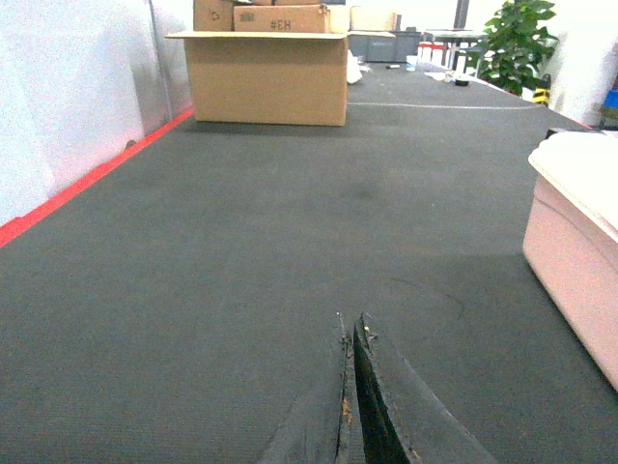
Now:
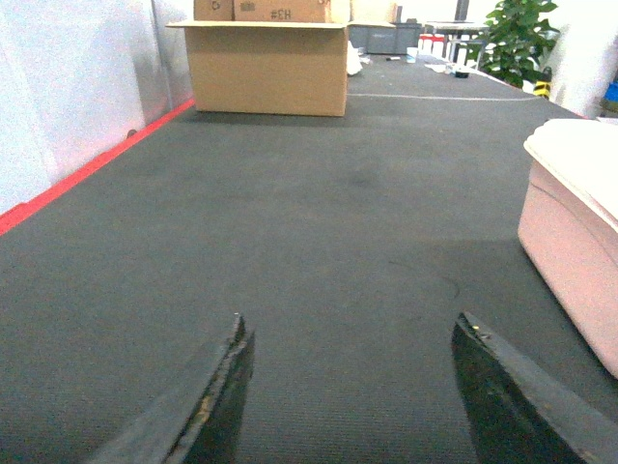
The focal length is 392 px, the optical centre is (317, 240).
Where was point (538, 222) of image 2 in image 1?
[544, 238]
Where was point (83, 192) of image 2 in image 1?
[80, 206]
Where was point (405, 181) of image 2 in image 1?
[406, 193]
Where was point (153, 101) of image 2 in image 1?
[152, 111]
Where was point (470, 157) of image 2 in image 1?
[472, 167]
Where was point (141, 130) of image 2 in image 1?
[140, 141]
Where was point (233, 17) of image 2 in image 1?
[232, 28]
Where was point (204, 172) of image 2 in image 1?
[203, 184]
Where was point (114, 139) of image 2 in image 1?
[112, 150]
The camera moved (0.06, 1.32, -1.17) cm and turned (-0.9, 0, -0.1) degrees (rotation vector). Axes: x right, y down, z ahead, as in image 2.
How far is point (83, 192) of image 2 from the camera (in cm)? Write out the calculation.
In image 1: (80, 206)
Lens distortion: small
Without the rotation = (80, 206) rotated by (0.9, 0, 0.1) degrees = (80, 199)
Parallax in y = 199 - 192 = 7 px, too small to triangulate
Estimated depth ~ 69.0 cm
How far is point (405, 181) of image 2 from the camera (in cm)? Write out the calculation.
In image 1: (406, 193)
Lens distortion: small
Without the rotation = (406, 193) rotated by (0.9, 0, 0.1) degrees = (406, 187)
Parallax in y = 187 - 181 = 6 px, too small to triangulate
Estimated depth ~ 75.4 cm
